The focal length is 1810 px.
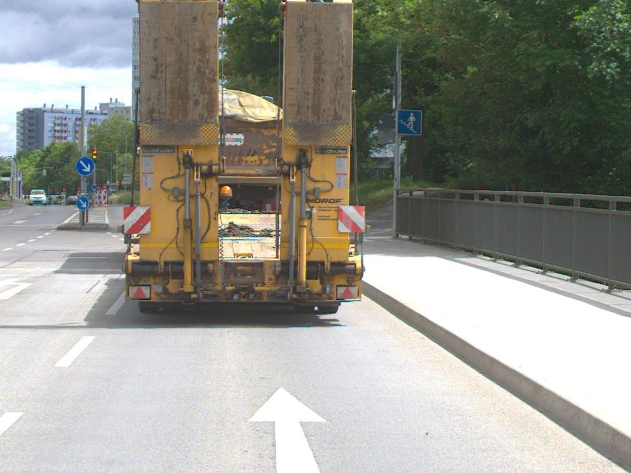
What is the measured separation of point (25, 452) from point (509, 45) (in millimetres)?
28175

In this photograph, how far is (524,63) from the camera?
117 feet

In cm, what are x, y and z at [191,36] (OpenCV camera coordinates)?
(-126, -203, 1844)

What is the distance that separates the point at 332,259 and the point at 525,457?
8.71 metres

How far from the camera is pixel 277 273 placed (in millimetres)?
18849

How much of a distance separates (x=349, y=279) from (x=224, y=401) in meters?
6.18

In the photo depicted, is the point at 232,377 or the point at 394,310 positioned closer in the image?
the point at 232,377

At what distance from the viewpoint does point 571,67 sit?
113 feet

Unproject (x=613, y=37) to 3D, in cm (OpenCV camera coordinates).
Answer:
(551, -366, 3347)

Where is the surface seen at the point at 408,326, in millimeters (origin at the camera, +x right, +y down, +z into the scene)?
(1018, 973, 19728)

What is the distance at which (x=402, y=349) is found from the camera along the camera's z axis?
55.6 feet

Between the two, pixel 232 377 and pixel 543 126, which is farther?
pixel 543 126

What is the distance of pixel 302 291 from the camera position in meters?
18.9

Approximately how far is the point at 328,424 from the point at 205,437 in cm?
102

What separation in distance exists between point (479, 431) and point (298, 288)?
25.3ft

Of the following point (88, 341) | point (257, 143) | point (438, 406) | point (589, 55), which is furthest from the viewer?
point (589, 55)

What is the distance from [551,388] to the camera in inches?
499

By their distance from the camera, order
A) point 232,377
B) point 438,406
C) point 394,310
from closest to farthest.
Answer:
point 438,406 → point 232,377 → point 394,310

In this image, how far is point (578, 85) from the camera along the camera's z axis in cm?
3707

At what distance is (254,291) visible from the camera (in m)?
18.8

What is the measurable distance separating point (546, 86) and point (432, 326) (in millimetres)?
18218

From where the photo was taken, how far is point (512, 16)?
3423cm

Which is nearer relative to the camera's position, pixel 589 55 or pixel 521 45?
pixel 589 55
